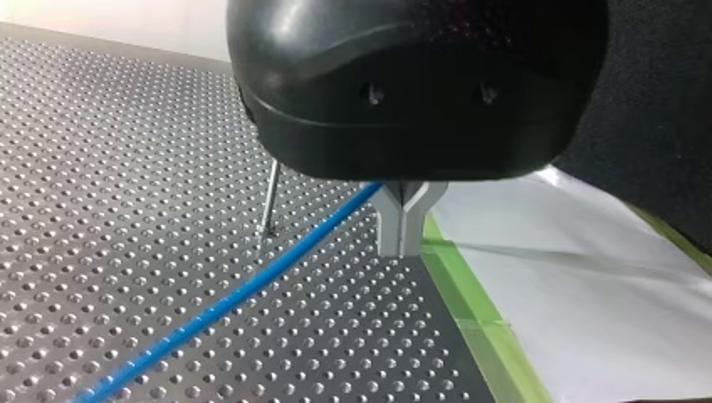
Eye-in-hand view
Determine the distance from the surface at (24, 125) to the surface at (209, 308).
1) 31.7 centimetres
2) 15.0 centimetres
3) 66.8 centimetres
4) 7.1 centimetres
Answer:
1)
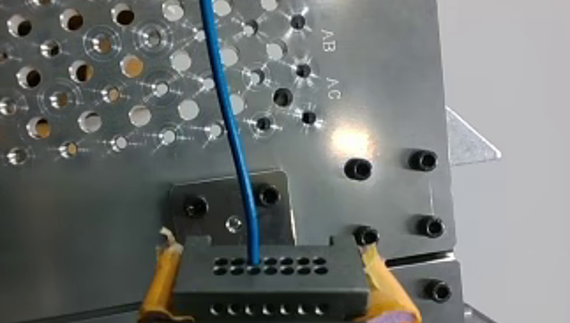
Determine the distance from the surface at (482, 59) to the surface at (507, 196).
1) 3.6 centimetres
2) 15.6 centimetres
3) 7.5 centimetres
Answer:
3)
